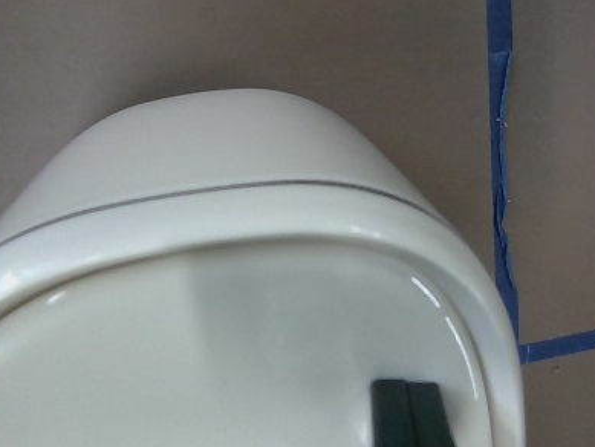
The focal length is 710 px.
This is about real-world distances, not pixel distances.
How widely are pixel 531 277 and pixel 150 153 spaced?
187 mm

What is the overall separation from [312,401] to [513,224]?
0.162 metres

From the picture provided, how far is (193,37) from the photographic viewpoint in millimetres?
245

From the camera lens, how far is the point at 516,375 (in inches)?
6.25

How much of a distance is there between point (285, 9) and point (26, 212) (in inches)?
4.74

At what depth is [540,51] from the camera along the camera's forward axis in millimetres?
260

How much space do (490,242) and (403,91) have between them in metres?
0.077

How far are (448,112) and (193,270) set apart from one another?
155mm

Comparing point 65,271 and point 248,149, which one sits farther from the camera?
point 248,149

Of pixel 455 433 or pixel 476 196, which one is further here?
pixel 476 196

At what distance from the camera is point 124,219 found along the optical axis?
142mm

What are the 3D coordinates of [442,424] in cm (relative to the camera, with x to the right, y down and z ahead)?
(2.8, 3.8, 13.7)

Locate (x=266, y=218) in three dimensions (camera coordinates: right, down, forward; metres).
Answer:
(-0.006, -0.001, 0.140)

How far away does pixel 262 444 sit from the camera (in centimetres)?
16.0

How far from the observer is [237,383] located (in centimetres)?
15.3

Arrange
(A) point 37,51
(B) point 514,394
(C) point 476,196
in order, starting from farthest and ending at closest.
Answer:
(C) point 476,196 > (A) point 37,51 > (B) point 514,394

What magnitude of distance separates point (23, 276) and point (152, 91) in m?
0.126

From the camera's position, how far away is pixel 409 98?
26.2 centimetres

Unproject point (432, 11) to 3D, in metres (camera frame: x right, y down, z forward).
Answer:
(0.049, -0.077, 0.249)

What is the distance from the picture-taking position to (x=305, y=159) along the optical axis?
185 millimetres

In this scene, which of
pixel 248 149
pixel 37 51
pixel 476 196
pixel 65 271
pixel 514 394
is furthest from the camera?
pixel 476 196

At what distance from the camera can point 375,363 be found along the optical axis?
15.4 centimetres
